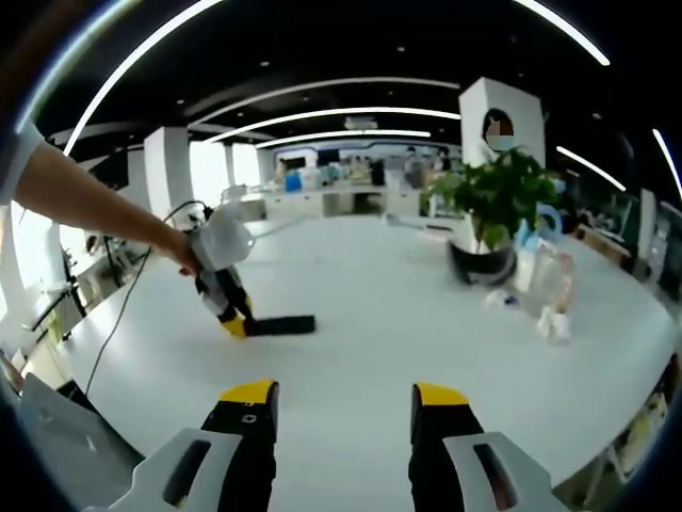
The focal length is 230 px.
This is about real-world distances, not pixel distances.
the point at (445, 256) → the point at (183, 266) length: 61 cm
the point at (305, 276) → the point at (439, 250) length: 40 cm
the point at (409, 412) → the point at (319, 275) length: 37 cm
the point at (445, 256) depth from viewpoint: 59 cm
